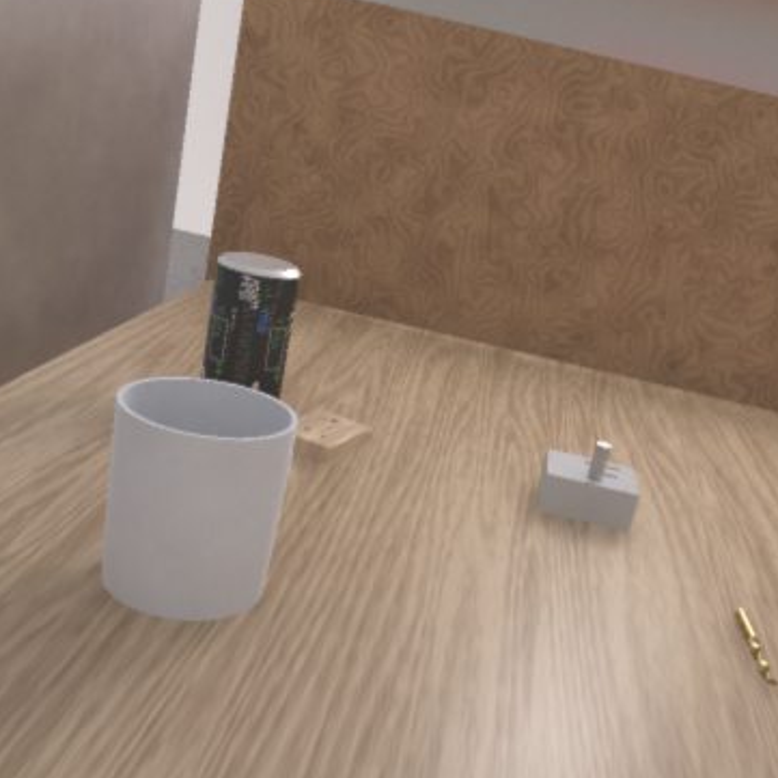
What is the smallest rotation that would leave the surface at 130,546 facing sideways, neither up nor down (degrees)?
2
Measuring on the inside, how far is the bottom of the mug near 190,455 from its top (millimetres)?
98
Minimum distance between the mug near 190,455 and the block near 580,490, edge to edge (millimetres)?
230
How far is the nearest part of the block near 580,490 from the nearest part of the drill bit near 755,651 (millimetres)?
126
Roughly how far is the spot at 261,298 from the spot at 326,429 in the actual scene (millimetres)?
113
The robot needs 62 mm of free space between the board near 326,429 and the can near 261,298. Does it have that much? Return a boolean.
False
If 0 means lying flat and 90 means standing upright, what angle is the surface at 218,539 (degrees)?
88
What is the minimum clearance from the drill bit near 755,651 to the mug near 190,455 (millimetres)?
292
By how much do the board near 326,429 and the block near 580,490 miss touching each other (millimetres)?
140
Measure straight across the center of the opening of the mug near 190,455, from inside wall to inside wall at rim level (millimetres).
86
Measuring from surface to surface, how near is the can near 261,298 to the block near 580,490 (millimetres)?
225
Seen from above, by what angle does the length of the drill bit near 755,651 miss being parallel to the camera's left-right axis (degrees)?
84
